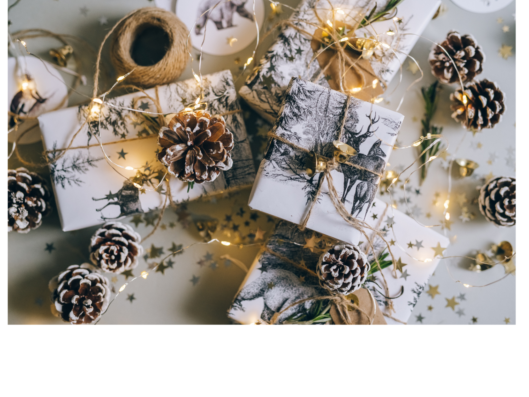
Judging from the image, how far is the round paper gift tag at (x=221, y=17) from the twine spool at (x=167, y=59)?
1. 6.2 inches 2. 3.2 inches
2
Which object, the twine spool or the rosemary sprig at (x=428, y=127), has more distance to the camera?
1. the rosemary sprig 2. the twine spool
1
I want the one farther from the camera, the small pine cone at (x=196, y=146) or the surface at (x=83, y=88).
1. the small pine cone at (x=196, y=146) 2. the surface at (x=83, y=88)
2
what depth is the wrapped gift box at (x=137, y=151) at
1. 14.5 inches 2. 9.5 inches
1
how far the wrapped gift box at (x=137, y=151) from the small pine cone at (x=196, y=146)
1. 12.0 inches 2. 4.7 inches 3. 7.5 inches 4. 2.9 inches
4
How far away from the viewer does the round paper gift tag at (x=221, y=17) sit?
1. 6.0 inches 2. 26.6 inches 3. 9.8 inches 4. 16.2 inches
4
